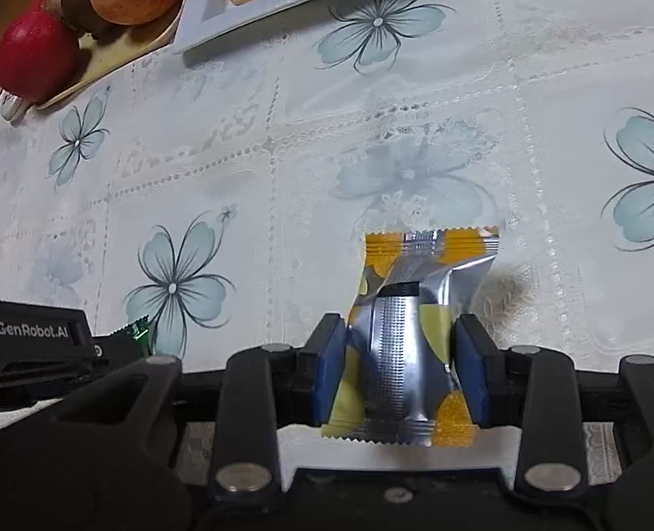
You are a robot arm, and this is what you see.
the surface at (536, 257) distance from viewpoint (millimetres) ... 190
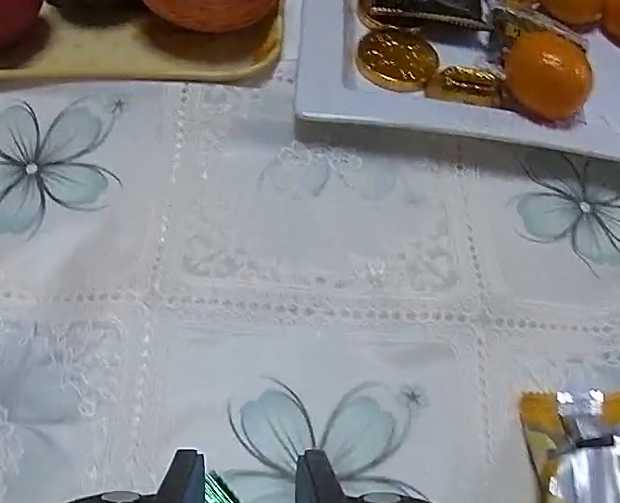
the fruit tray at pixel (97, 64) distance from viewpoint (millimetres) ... 321
